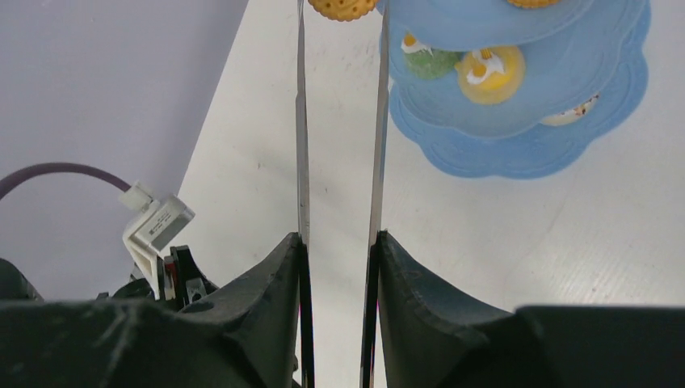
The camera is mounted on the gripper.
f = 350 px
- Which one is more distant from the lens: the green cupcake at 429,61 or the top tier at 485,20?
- The green cupcake
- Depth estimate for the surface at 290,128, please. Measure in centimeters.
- 54.0 centimeters
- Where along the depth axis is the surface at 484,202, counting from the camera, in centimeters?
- 40.3 centimeters
